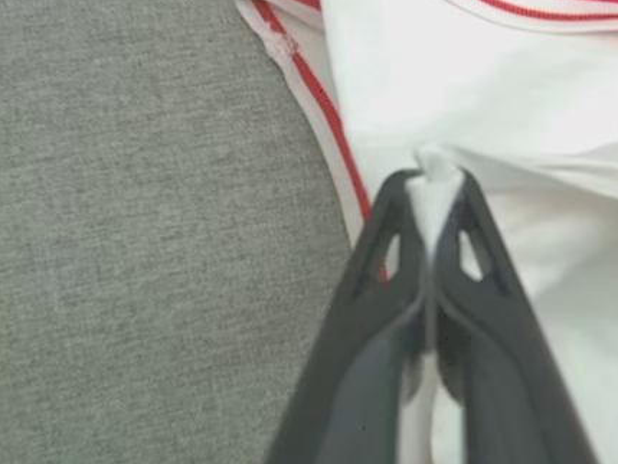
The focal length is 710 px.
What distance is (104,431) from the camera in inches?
6.91

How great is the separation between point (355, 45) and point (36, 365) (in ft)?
0.34

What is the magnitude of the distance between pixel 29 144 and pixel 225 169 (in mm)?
48

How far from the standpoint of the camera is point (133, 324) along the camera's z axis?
178 millimetres

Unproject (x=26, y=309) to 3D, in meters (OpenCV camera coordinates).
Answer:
(-0.065, 0.017, 0.177)

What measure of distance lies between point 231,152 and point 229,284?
0.109 feet

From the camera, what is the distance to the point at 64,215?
17.9 centimetres

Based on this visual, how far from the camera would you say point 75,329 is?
0.581ft

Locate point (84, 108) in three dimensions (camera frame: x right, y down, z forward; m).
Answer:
(-0.056, -0.032, 0.182)

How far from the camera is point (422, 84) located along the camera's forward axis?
155 millimetres

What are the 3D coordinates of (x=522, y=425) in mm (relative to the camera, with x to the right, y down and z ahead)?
(20, 18, 66)

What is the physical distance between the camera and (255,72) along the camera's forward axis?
185mm

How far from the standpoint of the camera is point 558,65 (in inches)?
6.28

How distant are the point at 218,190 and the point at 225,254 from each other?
0.02 metres

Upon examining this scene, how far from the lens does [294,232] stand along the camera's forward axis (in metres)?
0.18

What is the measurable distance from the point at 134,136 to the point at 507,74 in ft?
0.31

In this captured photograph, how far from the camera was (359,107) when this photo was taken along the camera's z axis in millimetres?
152
